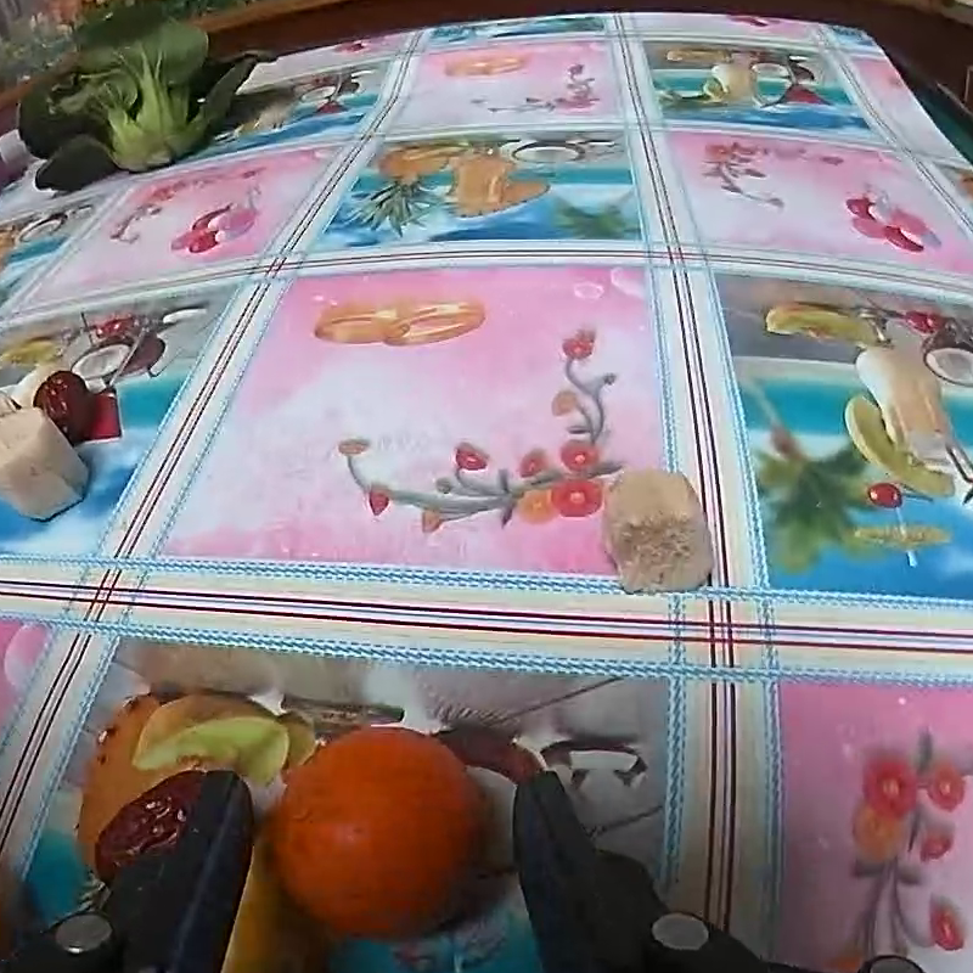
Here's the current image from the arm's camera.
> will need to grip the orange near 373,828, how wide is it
3.1 centimetres
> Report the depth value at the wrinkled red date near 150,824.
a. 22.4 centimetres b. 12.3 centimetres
b.
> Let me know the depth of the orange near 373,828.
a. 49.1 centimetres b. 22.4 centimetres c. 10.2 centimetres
c.
